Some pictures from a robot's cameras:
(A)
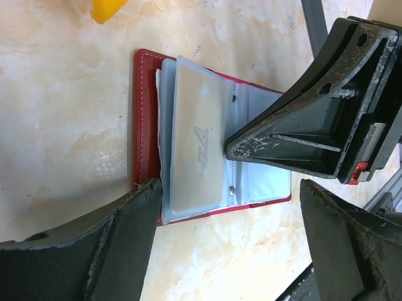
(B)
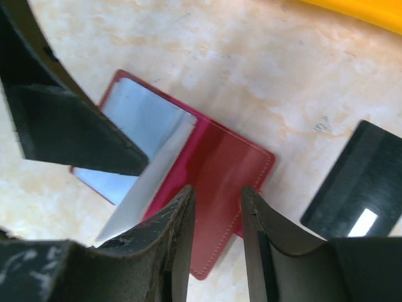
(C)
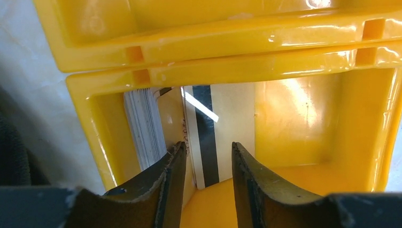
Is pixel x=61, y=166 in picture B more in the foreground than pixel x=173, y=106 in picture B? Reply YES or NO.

NO

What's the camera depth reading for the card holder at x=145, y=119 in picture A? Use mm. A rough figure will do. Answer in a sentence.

The camera sees the card holder at x=145, y=119 in picture A at a depth of 161 millimeters.

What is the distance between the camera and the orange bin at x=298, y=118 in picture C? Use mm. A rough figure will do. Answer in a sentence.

Looking through the camera, the orange bin at x=298, y=118 in picture C is about 174 millimeters away.

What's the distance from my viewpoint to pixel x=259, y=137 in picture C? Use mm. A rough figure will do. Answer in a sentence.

Looking through the camera, pixel x=259, y=137 in picture C is about 184 millimeters away.

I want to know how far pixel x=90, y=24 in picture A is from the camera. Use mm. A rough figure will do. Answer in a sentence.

The estimated depth of pixel x=90, y=24 in picture A from the camera is 144 millimeters.

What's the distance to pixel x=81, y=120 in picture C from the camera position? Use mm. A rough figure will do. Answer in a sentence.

In camera coordinates, pixel x=81, y=120 in picture C has a depth of 109 millimeters.

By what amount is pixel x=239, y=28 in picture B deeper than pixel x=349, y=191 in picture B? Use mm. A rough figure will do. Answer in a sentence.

Relative to the camera, pixel x=239, y=28 in picture B is deeper than pixel x=349, y=191 in picture B by 34 millimeters.

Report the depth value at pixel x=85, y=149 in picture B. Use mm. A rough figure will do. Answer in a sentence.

The range from the camera to pixel x=85, y=149 in picture B is 163 millimeters.

